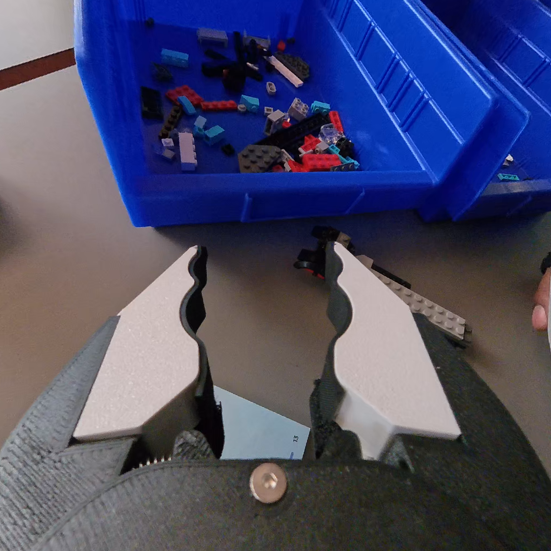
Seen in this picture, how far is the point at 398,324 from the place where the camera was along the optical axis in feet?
0.293

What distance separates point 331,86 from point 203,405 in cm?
32.5

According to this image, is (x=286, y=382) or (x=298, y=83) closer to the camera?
(x=286, y=382)

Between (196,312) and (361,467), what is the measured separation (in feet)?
0.227

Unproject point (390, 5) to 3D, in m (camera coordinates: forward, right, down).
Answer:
(0.232, 0.086, -0.203)

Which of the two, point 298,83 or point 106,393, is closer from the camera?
point 106,393

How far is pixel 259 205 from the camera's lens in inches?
7.02

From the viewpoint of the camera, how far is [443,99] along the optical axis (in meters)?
0.199

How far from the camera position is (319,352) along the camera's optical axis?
185 millimetres

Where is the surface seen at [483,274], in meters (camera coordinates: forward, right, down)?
(0.256, 0.175, 0.000)

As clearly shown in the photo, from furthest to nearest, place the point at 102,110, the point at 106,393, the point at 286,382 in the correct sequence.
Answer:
the point at 286,382, the point at 102,110, the point at 106,393

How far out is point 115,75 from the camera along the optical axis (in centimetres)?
15.3

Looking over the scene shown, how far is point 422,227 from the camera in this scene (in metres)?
0.266

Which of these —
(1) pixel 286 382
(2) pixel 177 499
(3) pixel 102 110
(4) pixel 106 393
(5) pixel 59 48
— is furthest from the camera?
(5) pixel 59 48

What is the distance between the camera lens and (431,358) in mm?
78

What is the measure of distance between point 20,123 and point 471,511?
0.307m

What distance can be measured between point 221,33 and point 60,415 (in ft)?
1.262

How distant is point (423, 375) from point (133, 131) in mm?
204

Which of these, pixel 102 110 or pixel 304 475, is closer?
pixel 304 475

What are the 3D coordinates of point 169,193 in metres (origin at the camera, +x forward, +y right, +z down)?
(0.153, -0.055, -0.042)

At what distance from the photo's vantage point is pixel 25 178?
0.627 feet

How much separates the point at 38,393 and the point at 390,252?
241 mm

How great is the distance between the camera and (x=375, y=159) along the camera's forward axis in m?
0.255
